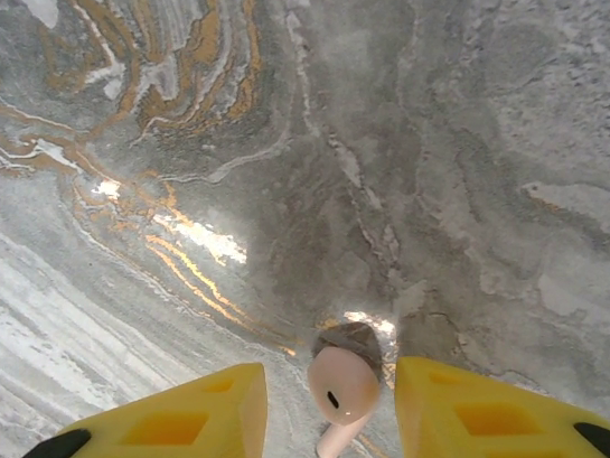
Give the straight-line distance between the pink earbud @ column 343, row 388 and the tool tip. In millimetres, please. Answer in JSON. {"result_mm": 4}
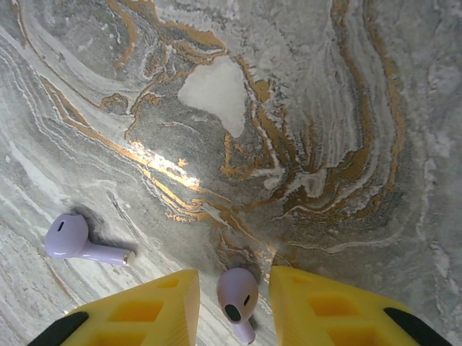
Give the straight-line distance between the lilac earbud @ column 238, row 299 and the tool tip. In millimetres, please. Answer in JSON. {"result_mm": 12}
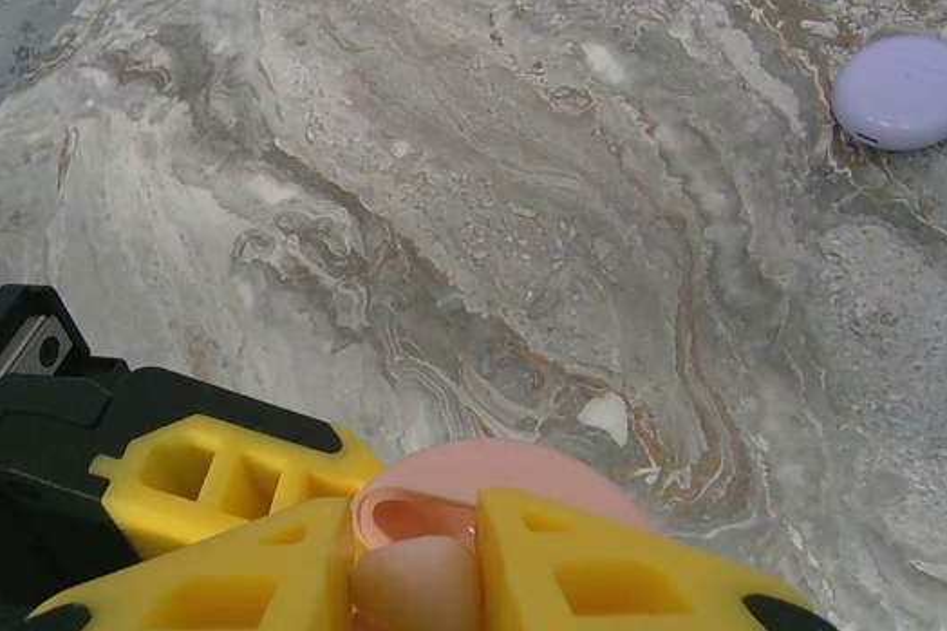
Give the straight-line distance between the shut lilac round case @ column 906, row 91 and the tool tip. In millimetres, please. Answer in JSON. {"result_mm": 287}
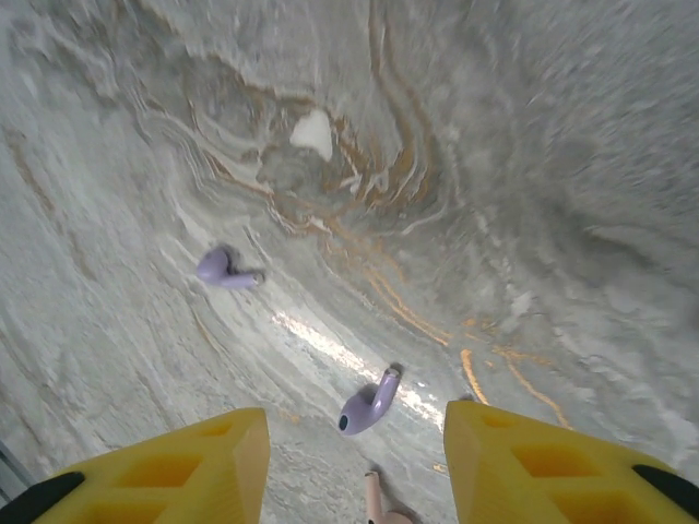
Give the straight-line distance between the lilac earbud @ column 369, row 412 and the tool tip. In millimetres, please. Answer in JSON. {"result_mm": 84}
